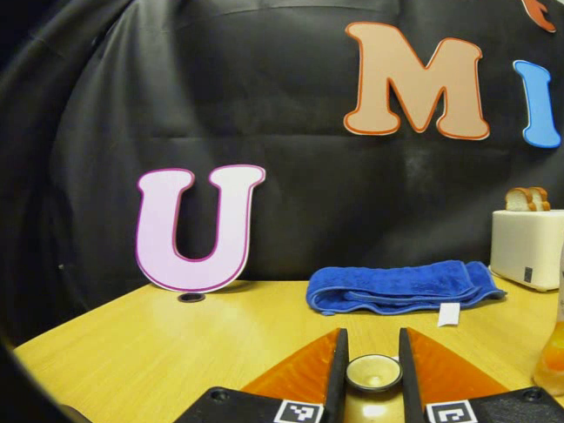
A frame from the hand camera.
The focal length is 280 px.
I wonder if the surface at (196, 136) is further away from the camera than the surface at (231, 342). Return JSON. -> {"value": true}
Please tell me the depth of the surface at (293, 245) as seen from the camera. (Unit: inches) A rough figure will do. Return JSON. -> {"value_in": 25}
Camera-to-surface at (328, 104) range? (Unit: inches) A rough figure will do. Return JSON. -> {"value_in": 22}
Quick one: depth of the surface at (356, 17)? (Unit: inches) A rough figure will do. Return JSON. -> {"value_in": 21}
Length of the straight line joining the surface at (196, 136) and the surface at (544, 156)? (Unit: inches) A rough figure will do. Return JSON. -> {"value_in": 37}
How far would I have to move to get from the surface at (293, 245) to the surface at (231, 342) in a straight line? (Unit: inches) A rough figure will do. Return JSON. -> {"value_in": 13}
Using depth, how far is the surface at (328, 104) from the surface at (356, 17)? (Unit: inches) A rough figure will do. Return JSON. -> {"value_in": 11}
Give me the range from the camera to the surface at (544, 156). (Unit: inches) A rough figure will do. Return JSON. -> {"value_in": 20}
